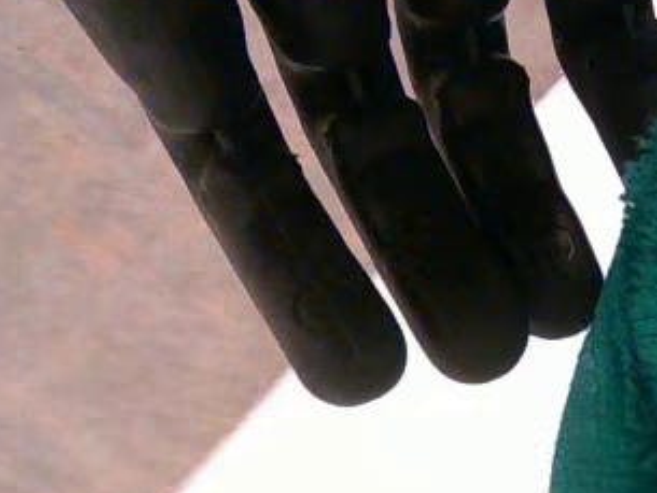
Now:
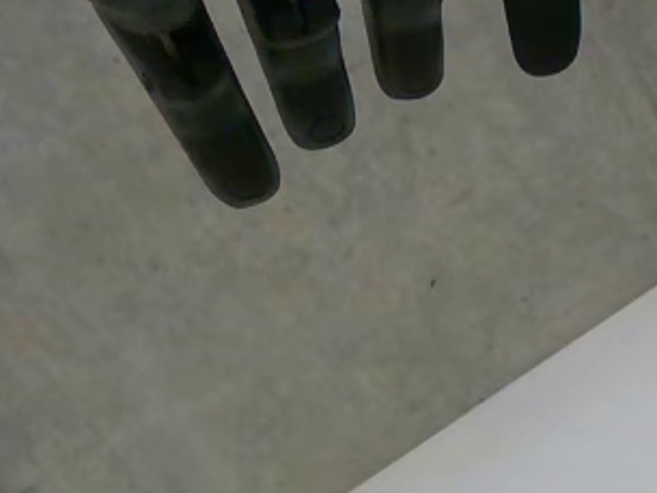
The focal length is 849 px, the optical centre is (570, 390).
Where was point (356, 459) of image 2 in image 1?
[229, 392]
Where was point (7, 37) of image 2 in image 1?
out of view
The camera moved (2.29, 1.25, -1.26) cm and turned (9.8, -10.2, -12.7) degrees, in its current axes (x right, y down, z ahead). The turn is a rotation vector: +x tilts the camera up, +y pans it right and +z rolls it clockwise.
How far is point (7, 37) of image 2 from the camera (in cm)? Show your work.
In image 1: out of view, so can't triangulate
Depth ≈ 55.7 cm
